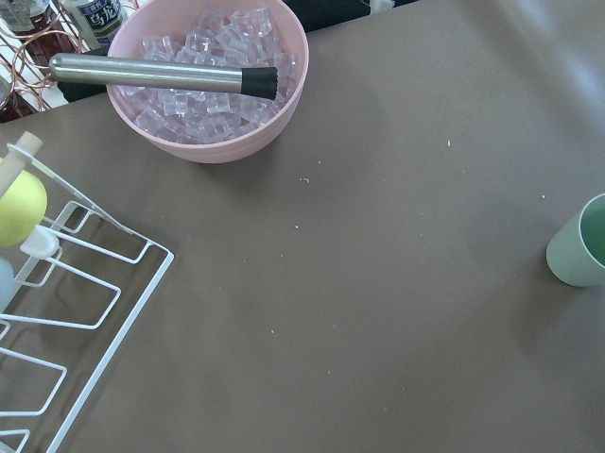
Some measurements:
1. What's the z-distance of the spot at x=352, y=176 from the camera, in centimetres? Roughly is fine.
48 centimetres.
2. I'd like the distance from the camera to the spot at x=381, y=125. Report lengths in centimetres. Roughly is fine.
50 centimetres.
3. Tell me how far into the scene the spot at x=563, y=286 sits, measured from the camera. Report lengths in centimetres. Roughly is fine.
44 centimetres.
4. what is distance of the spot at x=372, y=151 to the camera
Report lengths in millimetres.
492 millimetres.
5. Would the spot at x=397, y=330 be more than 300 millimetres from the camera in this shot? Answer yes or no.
Yes.
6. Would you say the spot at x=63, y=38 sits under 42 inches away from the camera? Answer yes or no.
Yes.
